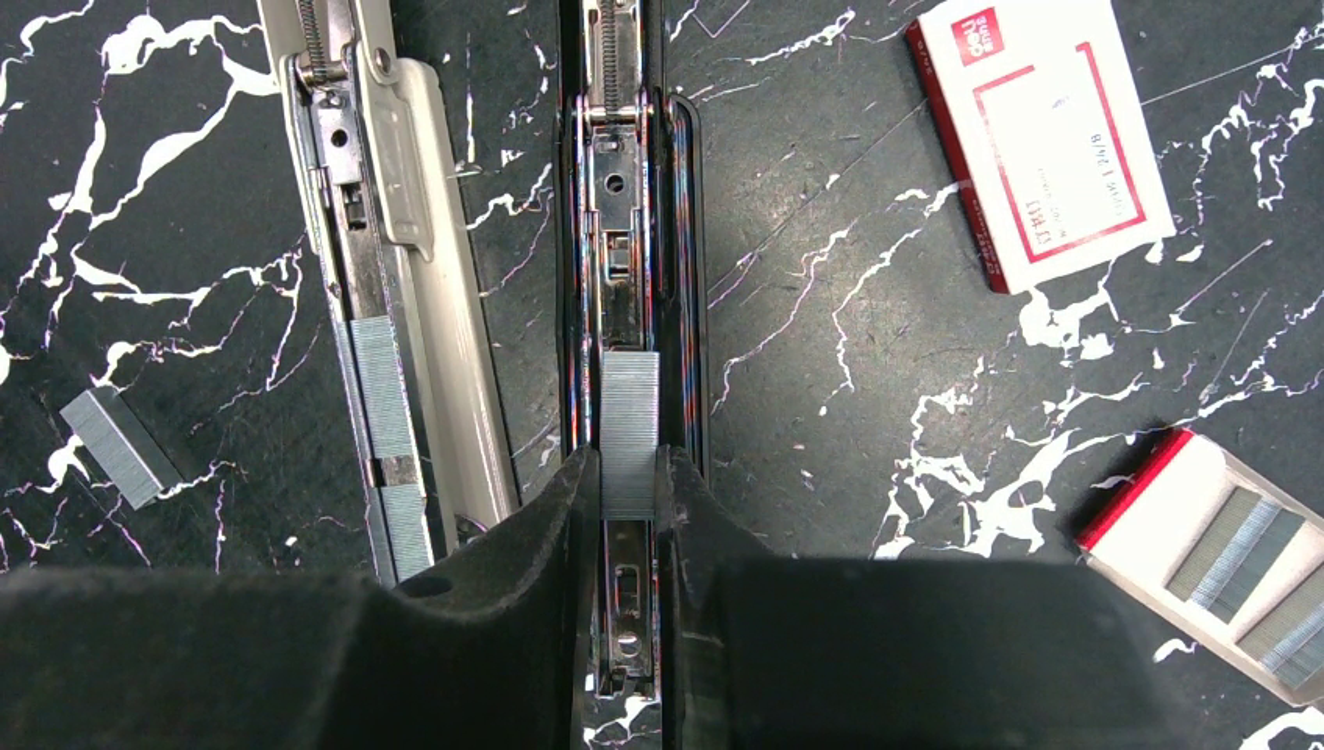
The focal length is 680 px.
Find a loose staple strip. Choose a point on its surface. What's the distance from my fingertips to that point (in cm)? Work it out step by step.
Where the fingertips would meet: pixel (627, 462), depth ≈ 14.9 cm
Loose staple strip: pixel (117, 446), depth ≈ 19.4 cm
Ahead = object depth - fingertip depth = 19.4 - 14.9 = 4.5 cm
Right of the fingertips ≈ -15.0 cm
Down from the fingertips ≈ 0.1 cm
Distance = √(ahead² + right² + down²) = √(4.5² + (-15.0)² + 0.1²) = 15.7 cm
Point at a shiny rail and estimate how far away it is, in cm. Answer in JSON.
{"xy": [625, 235], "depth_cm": 15.0}
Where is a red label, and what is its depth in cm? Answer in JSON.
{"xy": [978, 35], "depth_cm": 15.1}
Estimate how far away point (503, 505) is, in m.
0.191
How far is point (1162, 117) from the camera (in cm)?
16.0
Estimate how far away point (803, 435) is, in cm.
18.1
